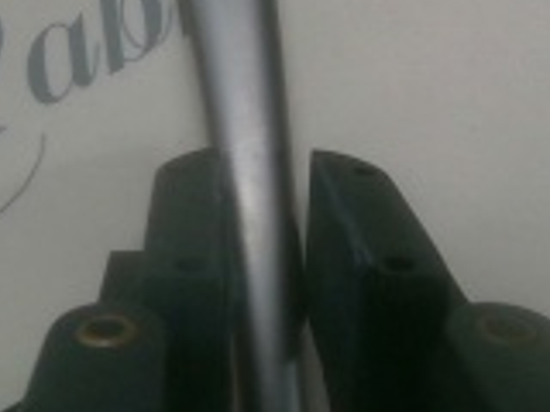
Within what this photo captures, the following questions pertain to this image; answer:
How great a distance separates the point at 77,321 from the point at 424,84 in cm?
7.8

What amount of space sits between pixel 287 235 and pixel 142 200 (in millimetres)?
29

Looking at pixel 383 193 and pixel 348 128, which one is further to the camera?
pixel 348 128

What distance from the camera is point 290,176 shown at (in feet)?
0.322

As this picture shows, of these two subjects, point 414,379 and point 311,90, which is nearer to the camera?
point 414,379

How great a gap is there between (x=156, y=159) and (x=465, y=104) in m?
0.052

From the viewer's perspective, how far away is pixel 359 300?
0.248 feet

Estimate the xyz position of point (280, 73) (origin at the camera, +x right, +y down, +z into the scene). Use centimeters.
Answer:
(0.0, -1.9, 10.7)

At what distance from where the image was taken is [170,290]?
0.073 metres

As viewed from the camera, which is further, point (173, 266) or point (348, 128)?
point (348, 128)

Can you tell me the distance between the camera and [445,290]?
7.5 centimetres

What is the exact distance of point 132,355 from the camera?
6.5cm

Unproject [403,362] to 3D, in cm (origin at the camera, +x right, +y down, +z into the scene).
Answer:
(1.2, 1.5, 7.7)

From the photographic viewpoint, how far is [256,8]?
101 millimetres

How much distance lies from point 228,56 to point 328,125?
0.026m

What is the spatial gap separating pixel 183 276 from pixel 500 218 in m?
0.068

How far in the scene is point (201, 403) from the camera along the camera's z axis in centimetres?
7.5

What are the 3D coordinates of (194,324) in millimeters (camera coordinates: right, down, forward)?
(-8, 12, 73)

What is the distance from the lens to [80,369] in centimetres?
6.3

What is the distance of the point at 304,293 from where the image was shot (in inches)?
3.73

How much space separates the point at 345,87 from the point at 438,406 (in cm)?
6.3
